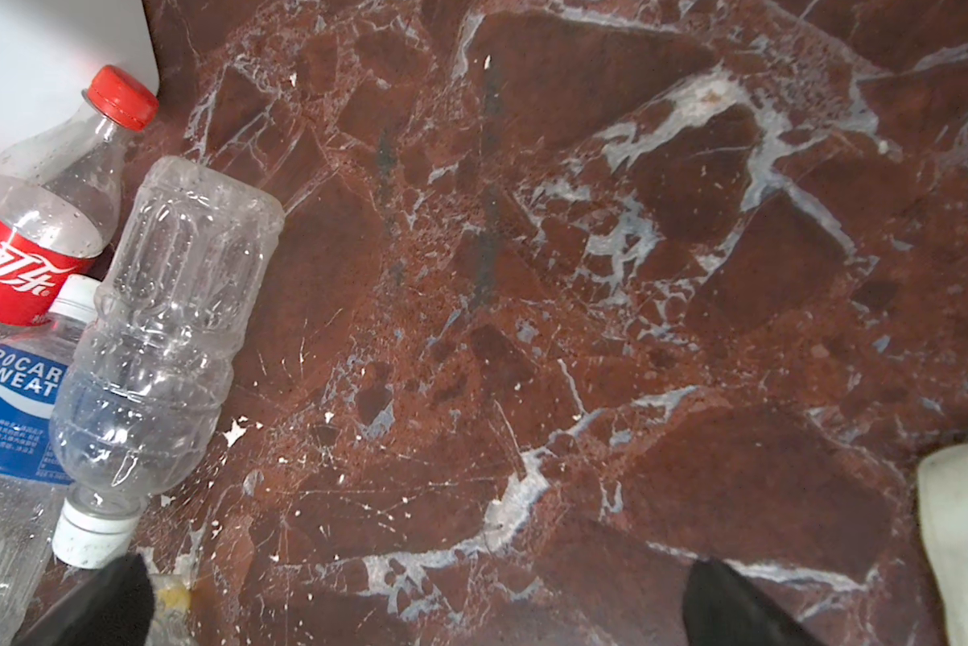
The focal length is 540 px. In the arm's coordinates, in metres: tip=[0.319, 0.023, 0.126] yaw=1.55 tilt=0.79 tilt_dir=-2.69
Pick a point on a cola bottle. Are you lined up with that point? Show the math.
Cola bottle: at (18, 263)
Spot straight below the gripper: (537, 487)
Gap right in the image ≈ -0.236 m
Gap up in the image ≈ 0.091 m
Image right, in the arm's axes = (cos(yaw), sin(yaw)) = (cos(1.55), sin(1.55)) = (0.021, 1.000)
Image up, in the arm's axes = (-sin(yaw), cos(yaw)) = (-1.000, 0.021)
Move = gap right × image right + gap up × image up = -0.236 × (0.021, 1.000) + 0.091 × (-1.000, 0.021) = (-0.096, -0.234) m
New position = tip + move = (0.319, 0.023) + (-0.096, -0.234) = (0.223, -0.211) m
Distance to move = √((-0.096)² + (-0.234)²) = 0.253 m
Lined up (within 0.02 m)? 0.253 ≥ 0.02, so no
